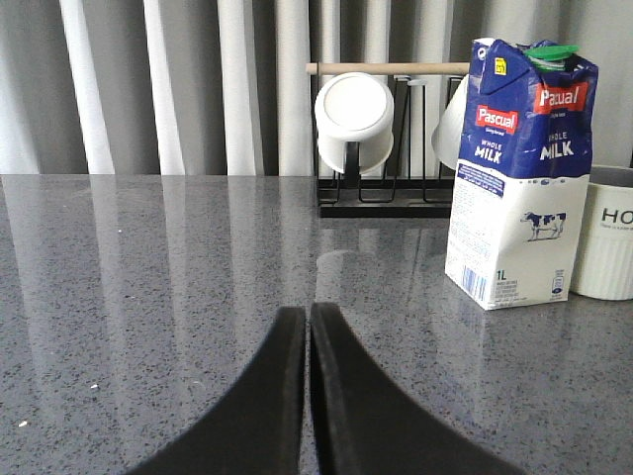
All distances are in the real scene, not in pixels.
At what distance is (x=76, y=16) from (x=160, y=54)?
0.12 metres

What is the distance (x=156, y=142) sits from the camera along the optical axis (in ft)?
2.60

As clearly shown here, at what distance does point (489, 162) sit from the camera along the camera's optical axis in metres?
0.37

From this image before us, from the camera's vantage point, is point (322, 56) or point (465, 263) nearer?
point (465, 263)

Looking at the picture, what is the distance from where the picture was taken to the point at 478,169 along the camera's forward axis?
385 millimetres

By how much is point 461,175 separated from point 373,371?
350mm

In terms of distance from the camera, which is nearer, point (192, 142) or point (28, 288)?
point (28, 288)

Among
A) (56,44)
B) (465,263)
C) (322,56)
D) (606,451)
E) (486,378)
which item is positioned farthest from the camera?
(56,44)

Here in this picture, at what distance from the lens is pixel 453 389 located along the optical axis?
11.72 inches

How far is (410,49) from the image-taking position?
70.7 cm

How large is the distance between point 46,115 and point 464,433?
30.10 inches

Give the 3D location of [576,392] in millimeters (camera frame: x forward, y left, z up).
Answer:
(295, -156, -106)

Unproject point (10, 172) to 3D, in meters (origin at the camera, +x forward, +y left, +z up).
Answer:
(0.782, 0.491, 0.069)

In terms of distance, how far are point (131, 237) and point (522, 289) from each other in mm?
392

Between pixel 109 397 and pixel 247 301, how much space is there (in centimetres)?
12.9

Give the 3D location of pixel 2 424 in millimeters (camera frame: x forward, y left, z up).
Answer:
(270, 175, -115)

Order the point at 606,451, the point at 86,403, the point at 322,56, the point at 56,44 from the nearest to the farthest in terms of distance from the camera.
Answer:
1. the point at 606,451
2. the point at 86,403
3. the point at 322,56
4. the point at 56,44

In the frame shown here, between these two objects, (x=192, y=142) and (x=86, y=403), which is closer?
(x=86, y=403)

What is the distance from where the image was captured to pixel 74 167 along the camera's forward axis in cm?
80.7

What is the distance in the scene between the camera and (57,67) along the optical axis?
747 millimetres

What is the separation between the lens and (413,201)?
2.077ft

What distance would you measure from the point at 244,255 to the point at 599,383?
31.0 cm

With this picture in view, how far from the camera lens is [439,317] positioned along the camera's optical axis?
1.224ft
